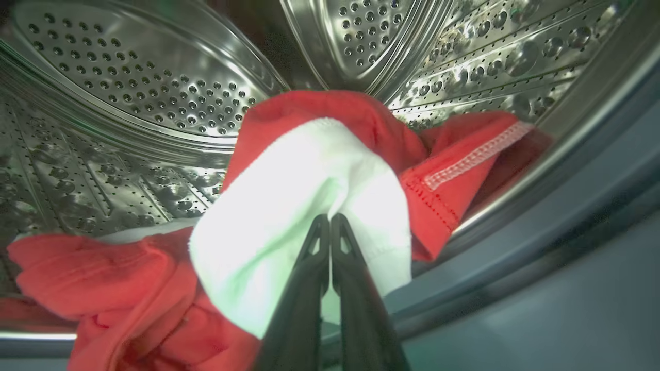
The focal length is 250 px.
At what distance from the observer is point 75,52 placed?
0.241 meters

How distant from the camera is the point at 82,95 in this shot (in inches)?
10.53

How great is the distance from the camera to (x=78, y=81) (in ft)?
0.844

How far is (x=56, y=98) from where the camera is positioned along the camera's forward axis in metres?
0.262

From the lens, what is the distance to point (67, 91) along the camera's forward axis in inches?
10.29

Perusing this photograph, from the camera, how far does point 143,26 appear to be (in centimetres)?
23.7

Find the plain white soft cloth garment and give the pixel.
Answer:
[289, 206]
